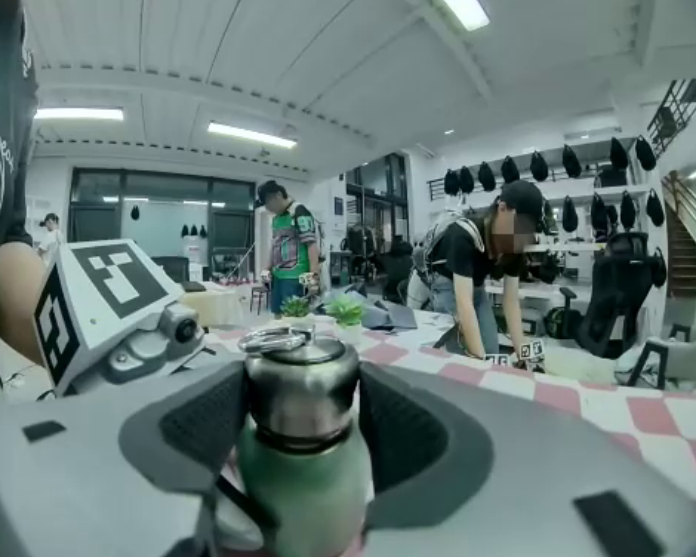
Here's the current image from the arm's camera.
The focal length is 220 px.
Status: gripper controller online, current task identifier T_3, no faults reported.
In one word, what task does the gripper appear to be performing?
Grasping
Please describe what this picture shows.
A gripper holds a green bottle with a metallic top above a table in a bright workshop, where people wearing caps stand in the background.
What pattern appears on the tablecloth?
Pink and white checks
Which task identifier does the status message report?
T_3
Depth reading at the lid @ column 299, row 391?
0.08 m
